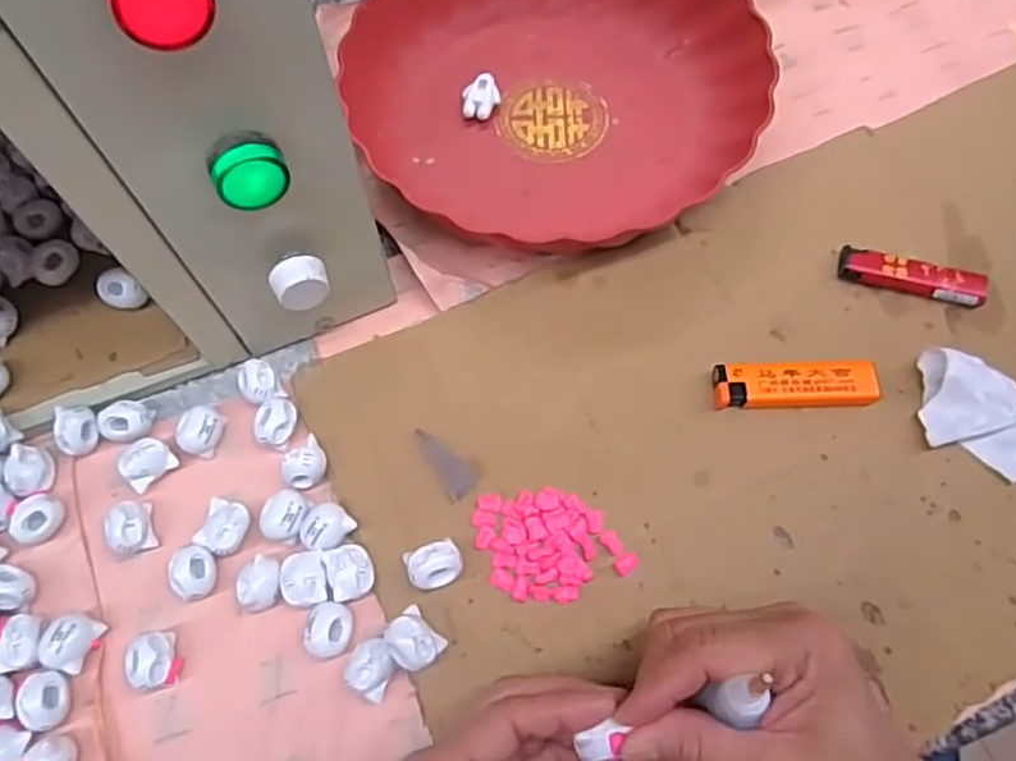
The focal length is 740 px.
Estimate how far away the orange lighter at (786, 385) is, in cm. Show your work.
Endpoints: (712, 386), (880, 384)
Real size ≈ 8.6 cm
Size in the image = √((880 - 712)² + (386 - 384)²) = 168 px
Distance from the camera = focal length · real size / size in the image = 740 · 8.6 / 168 = 37.9 cm
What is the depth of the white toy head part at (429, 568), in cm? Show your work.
Endpoints: (406, 574), (463, 558)
Real size ≈ 2.7 cm
Size in the image = √((463 - 406)² + (574 - 558)²) = 59 px
Distance from the camera = focal length · real size / size in the image = 740 · 2.7 / 59 = 33.9 cm
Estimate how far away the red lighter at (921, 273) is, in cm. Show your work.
Endpoints: (836, 261), (988, 294)
Real size ≈ 8.4 cm
Size in the image = √((988 - 836)² + (294 - 261)²) = 156 px
Distance from the camera = focal length · real size / size in the image = 740 · 8.4 / 156 = 39.8 cm
